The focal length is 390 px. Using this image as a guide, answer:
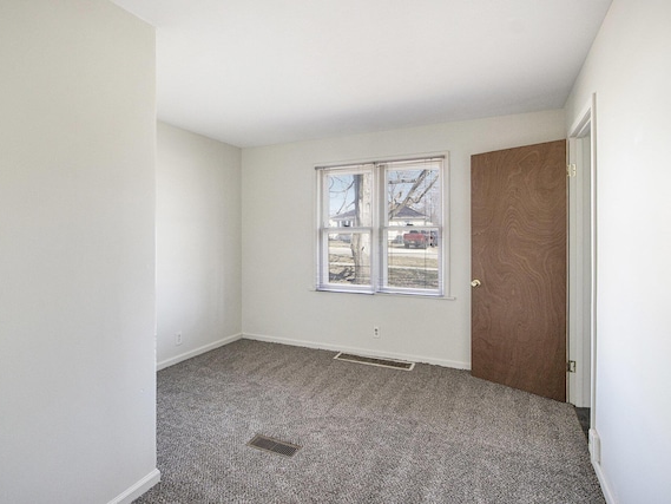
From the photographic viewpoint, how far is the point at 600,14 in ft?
6.77

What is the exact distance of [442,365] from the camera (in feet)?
13.2

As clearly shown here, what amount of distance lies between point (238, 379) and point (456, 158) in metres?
2.98

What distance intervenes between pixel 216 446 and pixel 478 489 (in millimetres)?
1542

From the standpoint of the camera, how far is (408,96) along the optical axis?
3209 mm

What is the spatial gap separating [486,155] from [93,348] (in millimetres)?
3365

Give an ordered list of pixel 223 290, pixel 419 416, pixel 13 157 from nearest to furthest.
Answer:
pixel 13 157 < pixel 419 416 < pixel 223 290

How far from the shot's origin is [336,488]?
6.80 ft

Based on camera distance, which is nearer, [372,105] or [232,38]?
[232,38]

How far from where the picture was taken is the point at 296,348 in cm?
458

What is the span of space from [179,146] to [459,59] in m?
2.83

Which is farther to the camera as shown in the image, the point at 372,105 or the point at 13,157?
the point at 372,105

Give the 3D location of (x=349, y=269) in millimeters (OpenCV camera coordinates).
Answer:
(159, 206, 4583)

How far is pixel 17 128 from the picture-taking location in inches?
58.4

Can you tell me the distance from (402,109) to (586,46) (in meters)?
1.45

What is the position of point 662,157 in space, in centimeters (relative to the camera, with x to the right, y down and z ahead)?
(111, -32, 138)

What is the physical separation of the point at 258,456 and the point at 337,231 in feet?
8.92

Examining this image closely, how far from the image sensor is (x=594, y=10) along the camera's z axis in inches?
79.8

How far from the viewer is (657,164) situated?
1.42m

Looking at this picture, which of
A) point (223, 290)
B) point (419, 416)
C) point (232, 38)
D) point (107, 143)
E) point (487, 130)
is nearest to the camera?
point (107, 143)

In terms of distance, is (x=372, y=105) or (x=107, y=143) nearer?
(x=107, y=143)

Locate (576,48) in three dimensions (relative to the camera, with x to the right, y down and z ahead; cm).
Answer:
(145, -123, 243)

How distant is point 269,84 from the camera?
2920 mm
